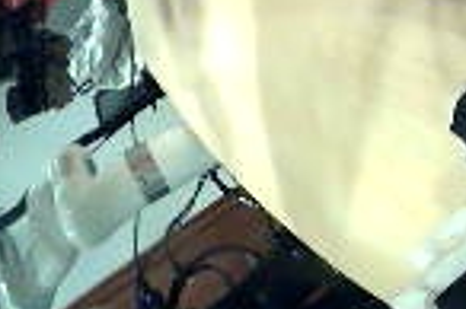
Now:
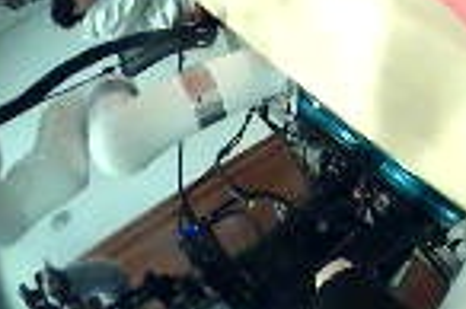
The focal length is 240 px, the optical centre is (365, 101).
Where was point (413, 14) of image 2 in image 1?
[271, 130]
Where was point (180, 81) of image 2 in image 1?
[126, 164]
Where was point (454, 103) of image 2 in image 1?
[327, 214]
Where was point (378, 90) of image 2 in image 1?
[272, 188]
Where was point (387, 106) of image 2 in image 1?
[283, 203]
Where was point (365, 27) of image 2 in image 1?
[245, 132]
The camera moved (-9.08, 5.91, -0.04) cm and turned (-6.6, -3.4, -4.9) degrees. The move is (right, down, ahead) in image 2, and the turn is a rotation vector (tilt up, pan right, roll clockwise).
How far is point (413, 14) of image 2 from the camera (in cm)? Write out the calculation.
In image 1: (271, 130)
Lens distortion: small
Corrected for the turn = (271, 130) rotated by (6.6, 3.4, 4.9) degrees = (287, 95)
Shift in x = 287 − 413 = -126 px
Pixels from centre = 287 − 365 = -78 px
Depth = (focal length × move right − pixels from centre × move ahead) ÷ shift = (240 × (-9.08) − (-78) × (-0.04)) ÷ (-126) = (-2179.2 − 3.12) ÷ (-126) = -2182.32 ÷ (-126) = 17.3 cm
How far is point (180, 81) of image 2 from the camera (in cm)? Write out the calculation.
In image 1: (126, 164)
Lens distortion: too large to triangulate
Depth by eye ≈ 28.3 cm
